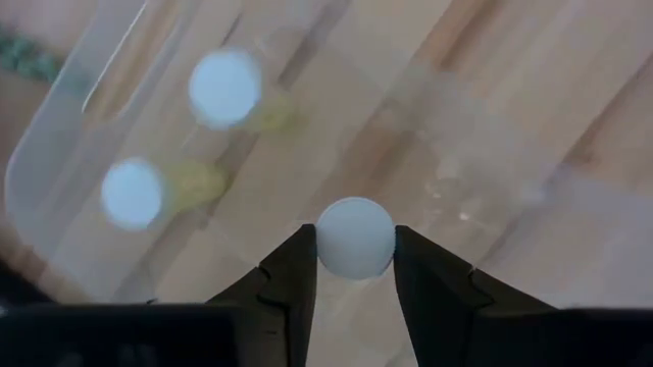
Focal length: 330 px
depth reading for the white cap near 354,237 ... 10.4 cm
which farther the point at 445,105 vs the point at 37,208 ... The point at 37,208
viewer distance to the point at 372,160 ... 18.0 cm
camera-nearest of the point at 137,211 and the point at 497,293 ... The point at 497,293
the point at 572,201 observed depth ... 17.1 cm
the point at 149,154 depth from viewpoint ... 19.4 cm
